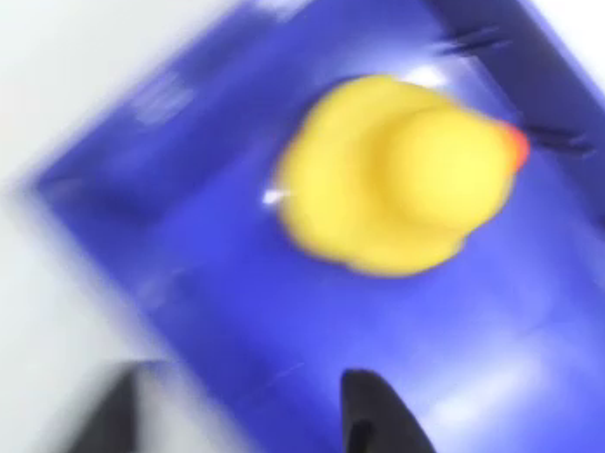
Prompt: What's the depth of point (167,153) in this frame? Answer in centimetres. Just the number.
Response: 19.3

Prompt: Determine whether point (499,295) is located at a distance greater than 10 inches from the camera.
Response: no

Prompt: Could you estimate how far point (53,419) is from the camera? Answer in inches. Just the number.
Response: 7.8

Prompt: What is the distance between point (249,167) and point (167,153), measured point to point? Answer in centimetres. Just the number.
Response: 2.7

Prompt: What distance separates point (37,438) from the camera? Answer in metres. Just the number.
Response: 0.198

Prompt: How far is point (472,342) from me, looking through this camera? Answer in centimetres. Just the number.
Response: 20.5

